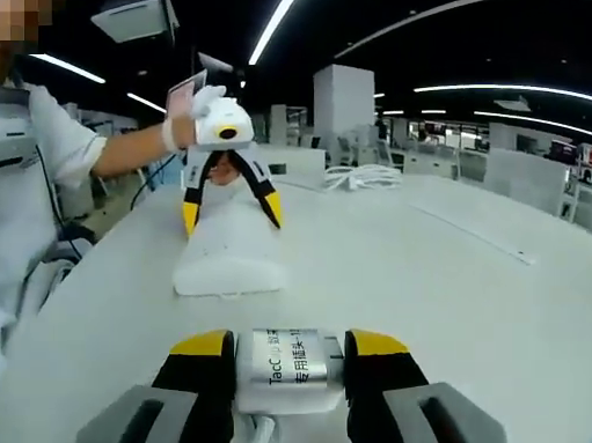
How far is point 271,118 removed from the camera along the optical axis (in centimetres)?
563.8

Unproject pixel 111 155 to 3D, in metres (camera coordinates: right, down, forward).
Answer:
(-0.354, -0.132, 0.364)

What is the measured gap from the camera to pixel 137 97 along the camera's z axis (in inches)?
170.78

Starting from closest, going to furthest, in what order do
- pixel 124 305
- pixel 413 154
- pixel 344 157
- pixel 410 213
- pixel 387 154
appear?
pixel 124 305, pixel 410 213, pixel 413 154, pixel 387 154, pixel 344 157

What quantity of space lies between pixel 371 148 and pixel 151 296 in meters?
3.789

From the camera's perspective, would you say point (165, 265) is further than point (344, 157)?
No

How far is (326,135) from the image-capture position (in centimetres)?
436.8

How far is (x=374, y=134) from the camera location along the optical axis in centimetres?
358.6

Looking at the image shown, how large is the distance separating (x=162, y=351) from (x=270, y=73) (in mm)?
5945

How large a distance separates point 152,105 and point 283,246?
251.00 inches

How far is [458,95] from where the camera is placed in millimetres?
3956

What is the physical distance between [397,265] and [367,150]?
367.3 centimetres

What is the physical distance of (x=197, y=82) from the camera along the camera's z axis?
84.8 cm

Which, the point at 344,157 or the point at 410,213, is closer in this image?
the point at 410,213

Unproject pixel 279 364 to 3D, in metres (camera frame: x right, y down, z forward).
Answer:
(-0.006, 0.058, 0.087)

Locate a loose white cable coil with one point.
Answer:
(359, 178)

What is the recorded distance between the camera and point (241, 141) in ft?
1.032

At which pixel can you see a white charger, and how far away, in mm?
(287, 369), 86 mm

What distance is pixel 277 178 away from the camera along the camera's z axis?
76.3 cm
